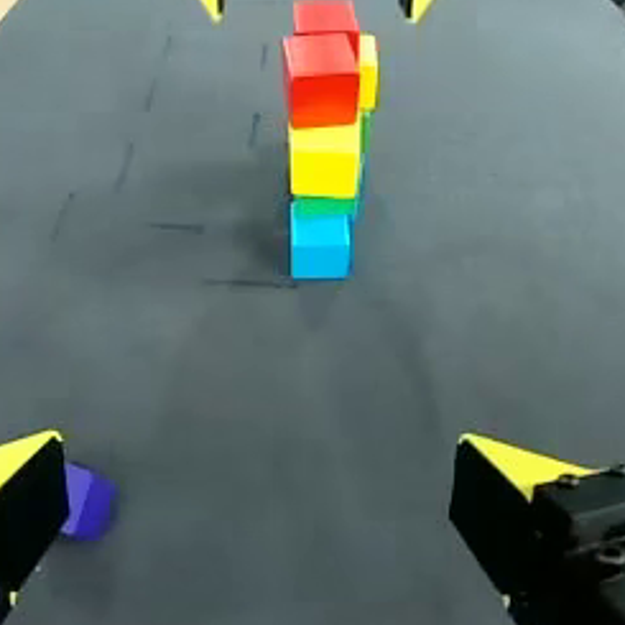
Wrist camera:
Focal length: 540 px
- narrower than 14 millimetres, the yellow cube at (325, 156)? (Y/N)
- N
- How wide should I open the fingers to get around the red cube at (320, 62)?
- 30 millimetres
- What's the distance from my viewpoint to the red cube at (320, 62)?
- 215 millimetres
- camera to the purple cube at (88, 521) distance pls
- 204 millimetres
